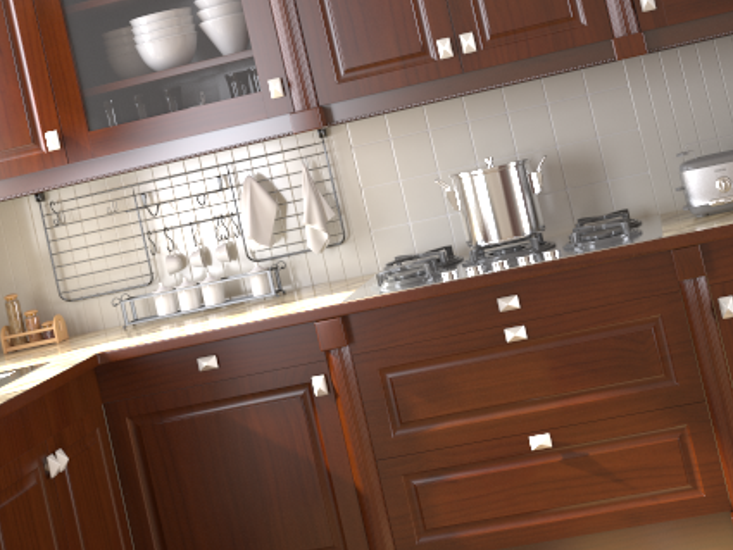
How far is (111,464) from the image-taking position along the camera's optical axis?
405 centimetres

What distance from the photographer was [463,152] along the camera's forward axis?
439cm

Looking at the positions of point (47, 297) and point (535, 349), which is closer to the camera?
point (535, 349)

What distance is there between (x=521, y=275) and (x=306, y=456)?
733mm

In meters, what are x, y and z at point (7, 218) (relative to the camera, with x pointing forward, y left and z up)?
(4.66, 1.10, 0.17)

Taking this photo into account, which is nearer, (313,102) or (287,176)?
(313,102)

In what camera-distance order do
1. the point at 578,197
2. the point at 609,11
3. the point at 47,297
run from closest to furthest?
the point at 609,11 → the point at 578,197 → the point at 47,297

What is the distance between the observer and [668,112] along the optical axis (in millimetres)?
4273

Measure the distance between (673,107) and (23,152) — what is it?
1.81 m

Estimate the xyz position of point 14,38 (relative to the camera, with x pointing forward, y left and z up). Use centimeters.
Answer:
(411, 97, 64)

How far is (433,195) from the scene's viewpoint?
4424 millimetres

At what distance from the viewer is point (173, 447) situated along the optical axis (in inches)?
159

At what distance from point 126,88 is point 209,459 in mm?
1000

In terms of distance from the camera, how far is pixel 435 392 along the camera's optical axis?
3.90 meters

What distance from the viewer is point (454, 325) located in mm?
3871

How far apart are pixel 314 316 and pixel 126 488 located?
0.70 m

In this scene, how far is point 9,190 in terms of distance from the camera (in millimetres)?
4181

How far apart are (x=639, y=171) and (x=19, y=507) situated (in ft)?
6.33

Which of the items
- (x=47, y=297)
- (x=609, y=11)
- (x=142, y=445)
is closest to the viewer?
(x=609, y=11)

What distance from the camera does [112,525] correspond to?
3985mm

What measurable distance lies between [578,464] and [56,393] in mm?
1294

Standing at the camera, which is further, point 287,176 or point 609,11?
point 287,176

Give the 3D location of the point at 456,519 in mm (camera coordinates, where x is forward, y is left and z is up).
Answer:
(3936, -222, -604)
